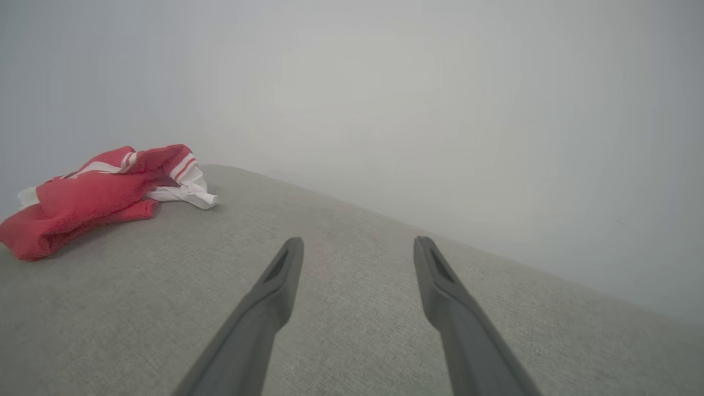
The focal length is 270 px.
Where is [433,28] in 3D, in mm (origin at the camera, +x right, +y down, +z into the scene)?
(108, -219, 349)

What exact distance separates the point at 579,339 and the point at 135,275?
0.409 metres

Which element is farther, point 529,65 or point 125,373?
point 529,65

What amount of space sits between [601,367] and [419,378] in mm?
143

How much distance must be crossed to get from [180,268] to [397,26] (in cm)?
40.3

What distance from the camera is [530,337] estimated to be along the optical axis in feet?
0.707

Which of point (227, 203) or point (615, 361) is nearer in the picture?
point (615, 361)

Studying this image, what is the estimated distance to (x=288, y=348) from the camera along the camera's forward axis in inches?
7.85

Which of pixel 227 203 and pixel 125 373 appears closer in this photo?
pixel 125 373

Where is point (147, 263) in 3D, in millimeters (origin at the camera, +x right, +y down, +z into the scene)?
(-213, 70, 277)

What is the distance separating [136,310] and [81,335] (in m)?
0.040

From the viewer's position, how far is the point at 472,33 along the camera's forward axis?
1.077ft

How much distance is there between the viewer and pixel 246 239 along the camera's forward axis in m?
0.314

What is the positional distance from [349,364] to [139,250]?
26.2cm

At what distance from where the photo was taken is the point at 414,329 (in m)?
0.218

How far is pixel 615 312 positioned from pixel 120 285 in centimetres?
47.3

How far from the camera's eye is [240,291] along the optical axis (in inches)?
9.64

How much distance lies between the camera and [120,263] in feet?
0.904

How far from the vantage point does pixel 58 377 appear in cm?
17.6

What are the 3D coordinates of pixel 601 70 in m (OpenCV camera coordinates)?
(0.269, -0.134, 0.276)

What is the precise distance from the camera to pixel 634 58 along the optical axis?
25.8cm
